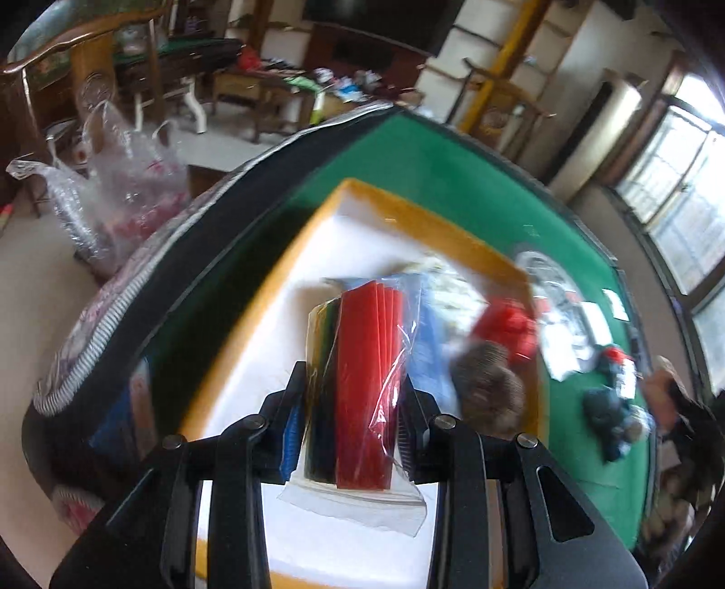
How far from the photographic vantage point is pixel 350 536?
12.8 centimetres

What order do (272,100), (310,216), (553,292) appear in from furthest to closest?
(272,100) > (553,292) > (310,216)

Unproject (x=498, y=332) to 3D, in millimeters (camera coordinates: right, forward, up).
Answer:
(130, 219, -29)

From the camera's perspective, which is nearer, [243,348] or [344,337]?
[344,337]

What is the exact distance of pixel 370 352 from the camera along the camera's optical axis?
9.5 cm

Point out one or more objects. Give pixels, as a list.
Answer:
- wooden chair (91, 77)

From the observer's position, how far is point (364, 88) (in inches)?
71.78

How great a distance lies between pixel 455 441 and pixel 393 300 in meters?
0.06

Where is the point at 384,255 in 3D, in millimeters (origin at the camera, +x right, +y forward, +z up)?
(32, 258, 41)

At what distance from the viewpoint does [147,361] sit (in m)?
0.15

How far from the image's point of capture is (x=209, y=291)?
196mm

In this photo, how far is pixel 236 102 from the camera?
1.88 metres

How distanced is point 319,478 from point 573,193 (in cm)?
236.8

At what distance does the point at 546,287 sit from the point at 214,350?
16.87 inches

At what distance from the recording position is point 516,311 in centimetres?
22.5

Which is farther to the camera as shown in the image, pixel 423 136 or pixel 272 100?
pixel 272 100

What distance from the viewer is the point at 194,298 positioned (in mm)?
189

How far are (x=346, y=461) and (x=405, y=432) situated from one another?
2.2 centimetres
